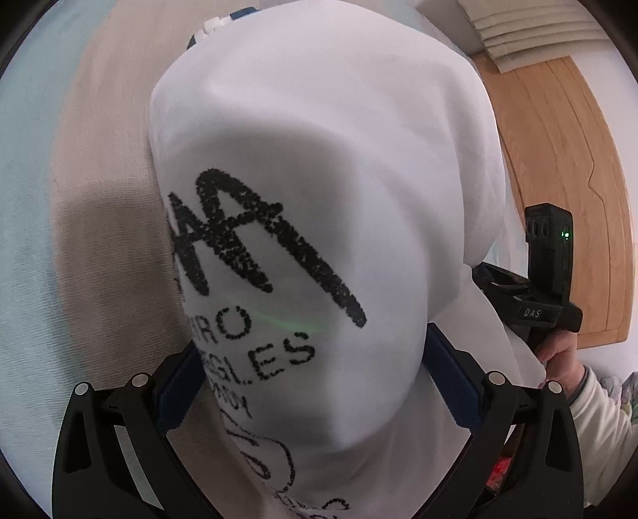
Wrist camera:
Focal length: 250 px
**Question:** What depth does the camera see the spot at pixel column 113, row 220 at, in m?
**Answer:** about 0.061 m

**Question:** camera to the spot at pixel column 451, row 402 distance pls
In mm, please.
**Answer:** about 71 mm

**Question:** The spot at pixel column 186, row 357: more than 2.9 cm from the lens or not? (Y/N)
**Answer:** Y

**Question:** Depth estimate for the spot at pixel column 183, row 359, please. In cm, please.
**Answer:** about 7.0 cm

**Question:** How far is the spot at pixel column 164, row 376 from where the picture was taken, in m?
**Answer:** about 0.062 m

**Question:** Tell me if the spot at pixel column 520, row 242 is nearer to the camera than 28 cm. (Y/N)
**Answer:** N

